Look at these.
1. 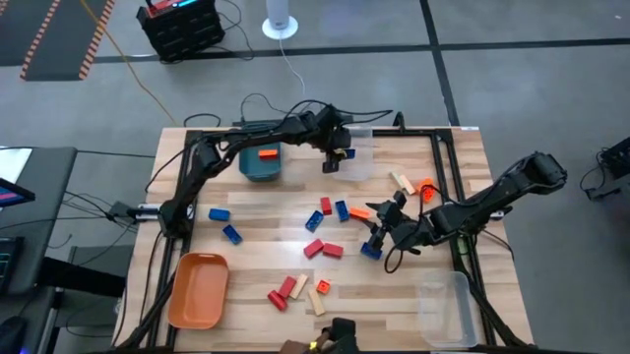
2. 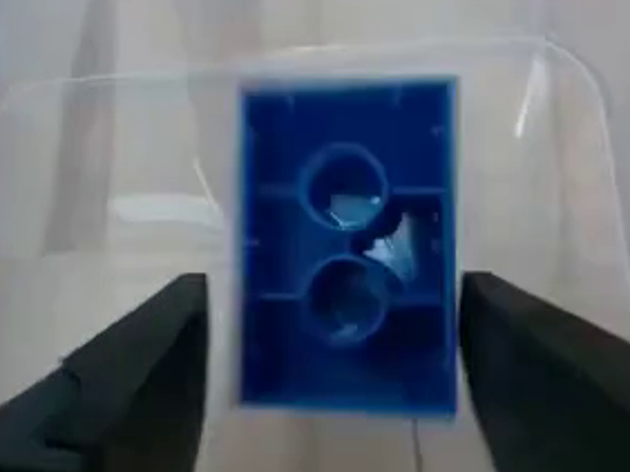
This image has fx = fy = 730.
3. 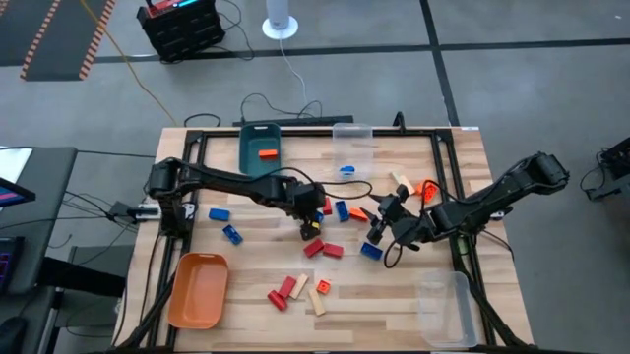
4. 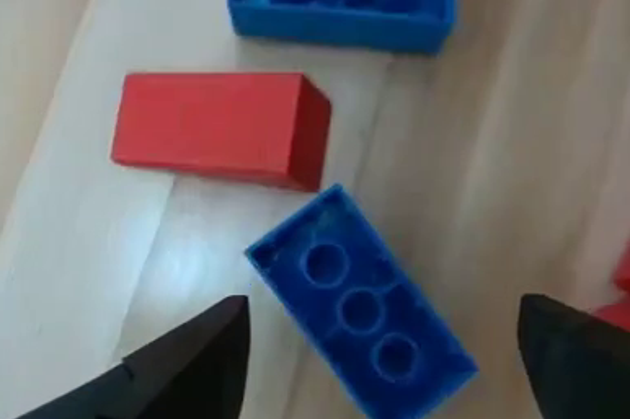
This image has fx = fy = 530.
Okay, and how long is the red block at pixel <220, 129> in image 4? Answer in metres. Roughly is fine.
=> I'd put the red block at pixel <220, 129> in image 4 at 0.06 metres.
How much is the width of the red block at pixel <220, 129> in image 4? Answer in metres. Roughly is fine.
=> roughly 0.03 metres
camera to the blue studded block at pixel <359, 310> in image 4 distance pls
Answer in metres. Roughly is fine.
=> Roughly 0.15 metres.
